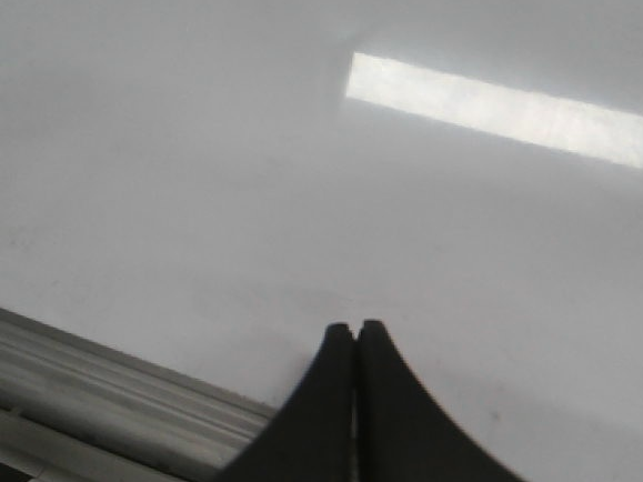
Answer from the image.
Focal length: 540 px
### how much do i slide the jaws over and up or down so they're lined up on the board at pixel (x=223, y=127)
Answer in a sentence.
You'd go 41 mm left and 37 mm up.

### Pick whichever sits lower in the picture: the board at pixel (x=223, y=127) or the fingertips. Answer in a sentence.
In the picture, the fingertips appear lower than the board at pixel (x=223, y=127).

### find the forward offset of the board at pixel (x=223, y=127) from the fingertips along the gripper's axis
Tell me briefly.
Close to 68 mm.

